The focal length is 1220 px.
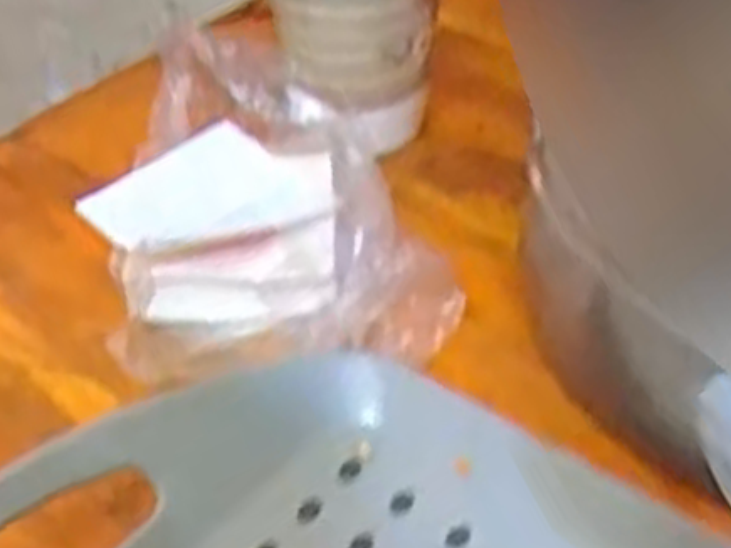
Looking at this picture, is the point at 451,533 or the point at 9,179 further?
the point at 9,179

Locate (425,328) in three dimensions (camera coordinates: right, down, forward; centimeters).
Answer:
(2.1, 1.9, 43.2)

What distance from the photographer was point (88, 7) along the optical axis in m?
1.086

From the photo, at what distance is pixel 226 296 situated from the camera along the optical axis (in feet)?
1.516

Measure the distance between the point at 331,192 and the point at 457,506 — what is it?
0.138 m

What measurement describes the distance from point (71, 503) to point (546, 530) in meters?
0.149

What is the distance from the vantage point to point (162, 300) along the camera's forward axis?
45.7 cm

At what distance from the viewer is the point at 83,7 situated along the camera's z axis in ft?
3.576

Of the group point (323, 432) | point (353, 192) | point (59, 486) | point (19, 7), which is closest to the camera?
point (59, 486)

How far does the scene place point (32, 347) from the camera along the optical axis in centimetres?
45.2

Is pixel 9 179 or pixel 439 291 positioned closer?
pixel 439 291

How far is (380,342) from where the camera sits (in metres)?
0.428

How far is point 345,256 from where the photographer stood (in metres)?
0.444

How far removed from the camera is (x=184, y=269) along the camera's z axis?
17.55 inches

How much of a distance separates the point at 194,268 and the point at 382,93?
0.120 meters

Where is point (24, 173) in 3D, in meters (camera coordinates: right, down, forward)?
(-0.151, -0.044, 0.531)

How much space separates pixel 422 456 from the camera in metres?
0.399

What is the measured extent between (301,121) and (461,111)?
0.286 ft

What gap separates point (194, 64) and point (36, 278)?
0.121 metres

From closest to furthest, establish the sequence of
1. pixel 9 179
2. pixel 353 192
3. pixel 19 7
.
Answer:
pixel 353 192, pixel 9 179, pixel 19 7

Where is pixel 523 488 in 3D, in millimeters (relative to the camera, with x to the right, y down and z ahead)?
(49, 66, 389)
